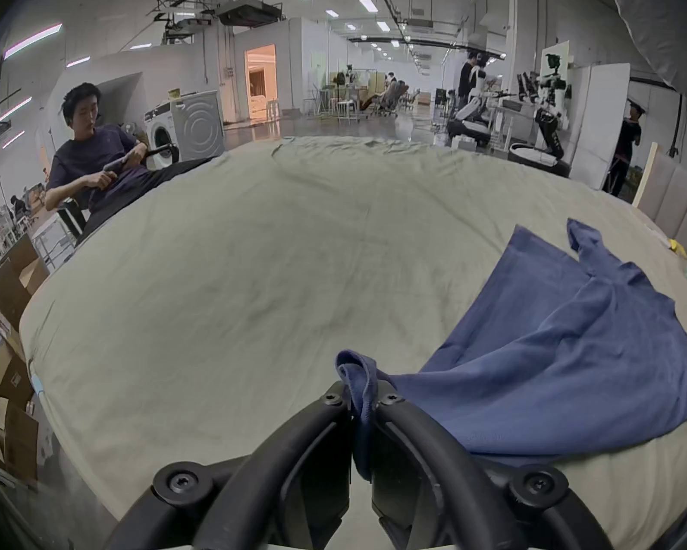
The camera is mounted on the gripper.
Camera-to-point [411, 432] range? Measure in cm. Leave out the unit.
6.5
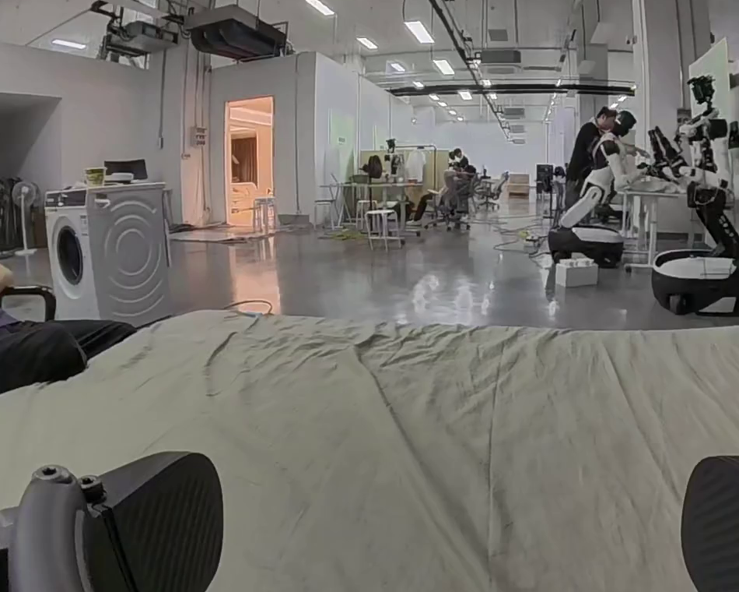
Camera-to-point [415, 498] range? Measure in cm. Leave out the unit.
47.7
